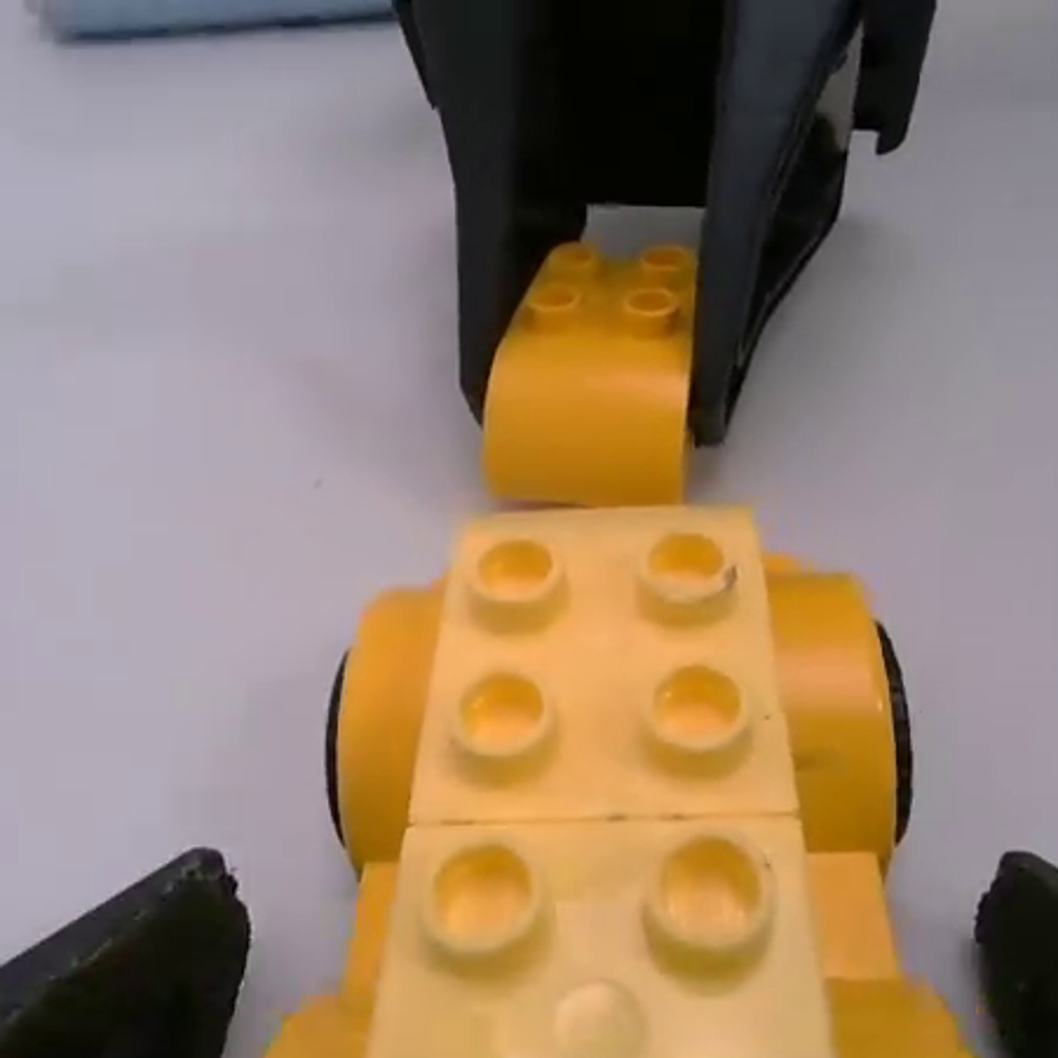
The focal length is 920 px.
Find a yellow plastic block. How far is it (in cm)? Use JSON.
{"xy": [589, 974], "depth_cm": 6.4}
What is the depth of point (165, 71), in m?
0.353
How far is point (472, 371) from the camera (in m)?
0.150
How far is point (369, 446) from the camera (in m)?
0.176
